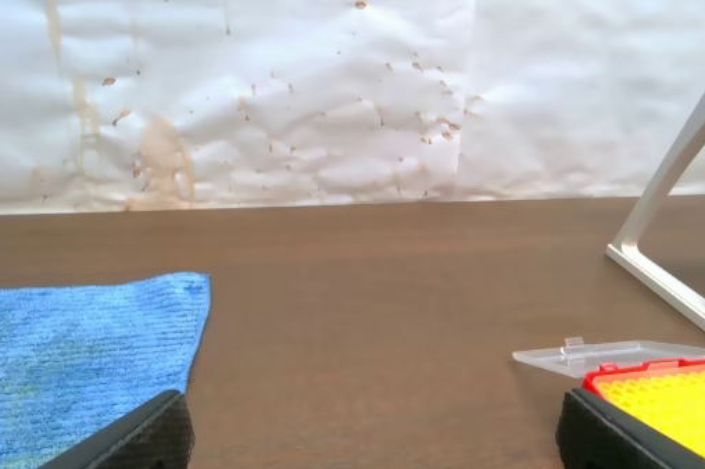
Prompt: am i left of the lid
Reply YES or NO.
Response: YES

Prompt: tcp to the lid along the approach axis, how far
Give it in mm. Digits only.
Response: 228

